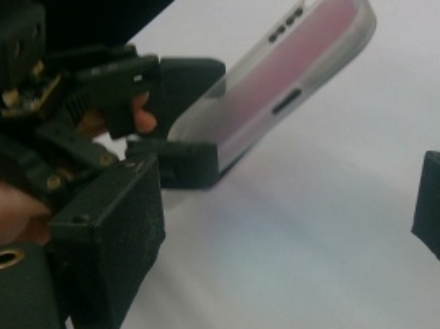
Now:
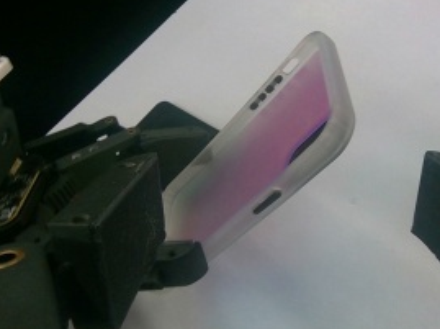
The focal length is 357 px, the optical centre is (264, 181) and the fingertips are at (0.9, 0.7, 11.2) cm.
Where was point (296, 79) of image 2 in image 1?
[316, 12]
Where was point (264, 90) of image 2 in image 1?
[283, 23]
